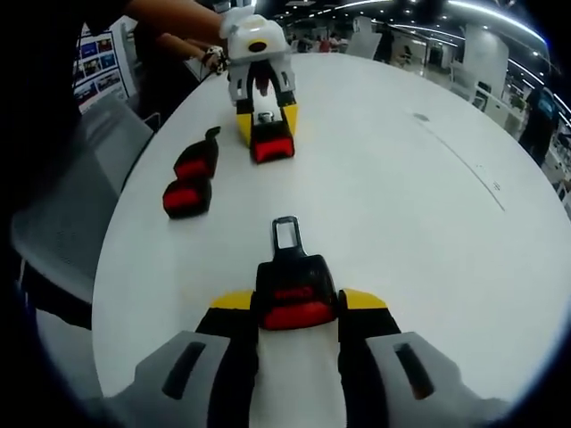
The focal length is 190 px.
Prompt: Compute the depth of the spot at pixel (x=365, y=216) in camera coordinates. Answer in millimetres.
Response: It's 160 millimetres away.

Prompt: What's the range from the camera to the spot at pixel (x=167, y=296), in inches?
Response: Estimated at 4.9 inches.

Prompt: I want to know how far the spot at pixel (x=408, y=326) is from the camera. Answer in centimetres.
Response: Looks like 9.5 centimetres.

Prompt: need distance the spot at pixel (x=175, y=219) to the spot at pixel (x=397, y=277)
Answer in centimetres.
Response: Best guess: 22.0 centimetres.

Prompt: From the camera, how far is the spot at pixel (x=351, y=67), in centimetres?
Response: I'd estimate 69.5 centimetres.

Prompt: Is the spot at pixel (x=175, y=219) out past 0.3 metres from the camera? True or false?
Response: False

